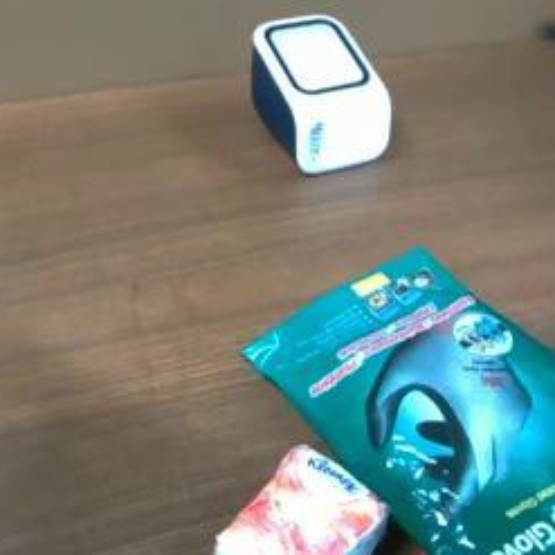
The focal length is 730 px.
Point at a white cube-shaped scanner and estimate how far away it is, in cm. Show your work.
Pixel: (320, 93)
Edges: (301, 19), (338, 167)
Size in pixels = sqrt((338 - 301)^2 + (167 - 19)^2) = 153 px
Actual size: about 13.4 cm
Depth = focal length * actual size / size in pixels = 730 * 13.4 / 153 = 63.9 cm
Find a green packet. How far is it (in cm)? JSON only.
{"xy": [455, 414], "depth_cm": 38.6}
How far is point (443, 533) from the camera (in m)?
0.336
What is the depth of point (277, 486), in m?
0.348
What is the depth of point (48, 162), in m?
0.622
